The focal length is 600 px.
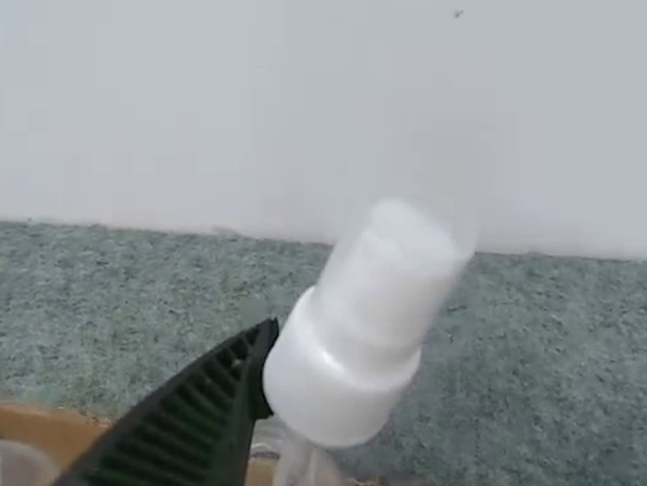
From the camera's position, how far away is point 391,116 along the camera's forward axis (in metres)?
0.285

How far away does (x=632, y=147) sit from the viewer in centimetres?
28.9

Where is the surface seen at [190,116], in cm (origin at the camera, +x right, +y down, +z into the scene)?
(-6.5, -6.1, 29.1)

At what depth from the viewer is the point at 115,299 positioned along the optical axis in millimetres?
301

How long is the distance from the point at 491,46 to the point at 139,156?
180mm

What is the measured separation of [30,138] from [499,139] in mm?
233

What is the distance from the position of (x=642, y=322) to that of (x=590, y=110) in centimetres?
11.0

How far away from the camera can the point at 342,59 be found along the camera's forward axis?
0.267 m

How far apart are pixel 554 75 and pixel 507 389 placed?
0.466 feet

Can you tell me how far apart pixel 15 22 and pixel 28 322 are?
13.6cm

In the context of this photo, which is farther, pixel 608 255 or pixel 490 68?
pixel 608 255

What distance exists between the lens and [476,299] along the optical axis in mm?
307

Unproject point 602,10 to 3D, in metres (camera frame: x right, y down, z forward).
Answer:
(0.116, -0.097, 0.246)

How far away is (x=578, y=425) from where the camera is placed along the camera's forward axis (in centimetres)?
25.9

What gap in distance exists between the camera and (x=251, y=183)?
0.316m

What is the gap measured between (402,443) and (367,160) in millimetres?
135

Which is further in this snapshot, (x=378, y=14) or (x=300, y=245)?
(x=300, y=245)

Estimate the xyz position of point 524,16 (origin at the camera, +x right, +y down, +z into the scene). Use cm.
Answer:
(8.5, -9.6, 24.9)

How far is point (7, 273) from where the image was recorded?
0.311m

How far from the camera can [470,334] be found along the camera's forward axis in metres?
0.291
